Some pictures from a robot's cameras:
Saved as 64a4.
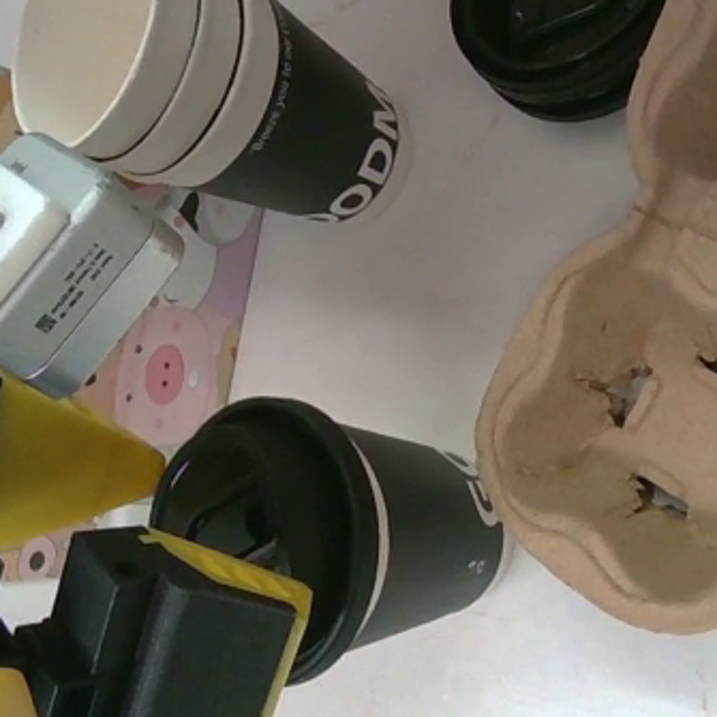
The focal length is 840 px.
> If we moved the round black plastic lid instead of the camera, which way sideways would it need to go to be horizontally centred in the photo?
right
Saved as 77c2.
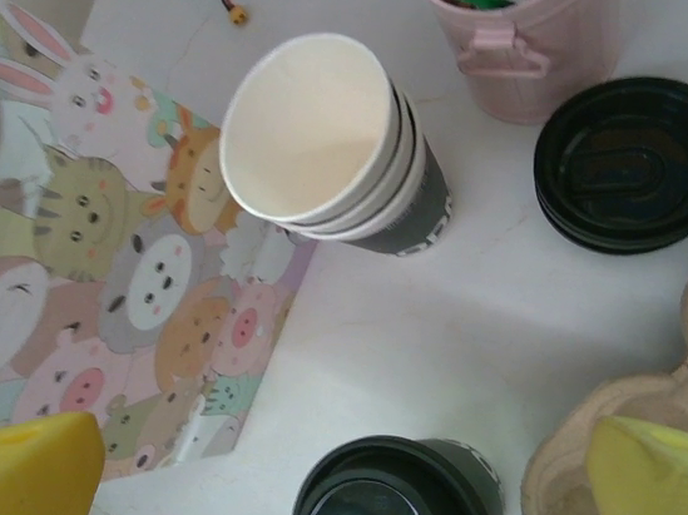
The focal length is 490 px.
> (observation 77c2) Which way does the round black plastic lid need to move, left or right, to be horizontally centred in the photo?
left
